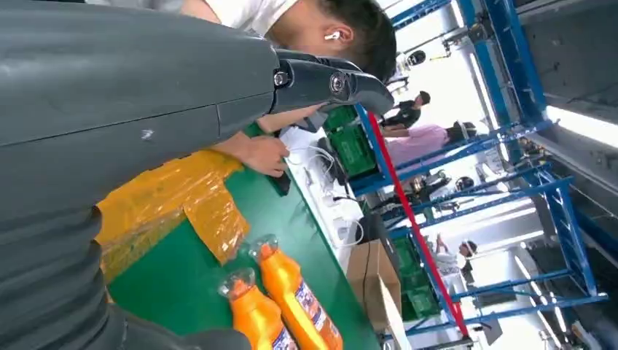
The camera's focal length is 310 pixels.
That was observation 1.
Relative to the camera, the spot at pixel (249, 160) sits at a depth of 0.66 m.
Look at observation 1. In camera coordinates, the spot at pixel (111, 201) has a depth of 0.40 m.
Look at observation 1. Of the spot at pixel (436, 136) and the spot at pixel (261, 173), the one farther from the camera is the spot at pixel (436, 136).
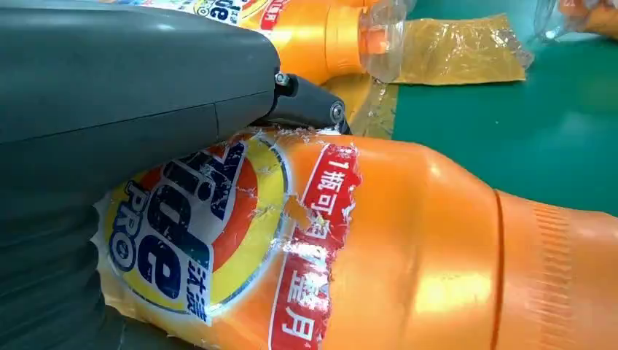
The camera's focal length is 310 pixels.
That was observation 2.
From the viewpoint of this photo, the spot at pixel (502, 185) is 0.19 m away.
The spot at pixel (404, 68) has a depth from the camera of 0.29 m.
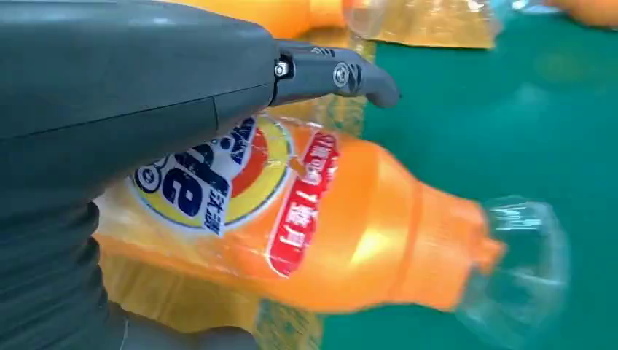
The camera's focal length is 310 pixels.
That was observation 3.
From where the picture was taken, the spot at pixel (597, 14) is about 0.28 m away.
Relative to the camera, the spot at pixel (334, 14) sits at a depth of 0.27 m.
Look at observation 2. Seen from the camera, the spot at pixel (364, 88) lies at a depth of 0.28 m.
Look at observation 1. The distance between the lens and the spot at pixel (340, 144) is 2.45 m.
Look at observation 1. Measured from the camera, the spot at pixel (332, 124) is 2.46 m away.
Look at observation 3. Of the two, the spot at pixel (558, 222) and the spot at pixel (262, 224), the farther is the spot at pixel (558, 222).
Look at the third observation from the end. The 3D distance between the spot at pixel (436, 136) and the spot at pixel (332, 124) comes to 0.97 m.
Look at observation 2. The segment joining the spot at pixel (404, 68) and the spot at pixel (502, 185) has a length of 0.15 m.
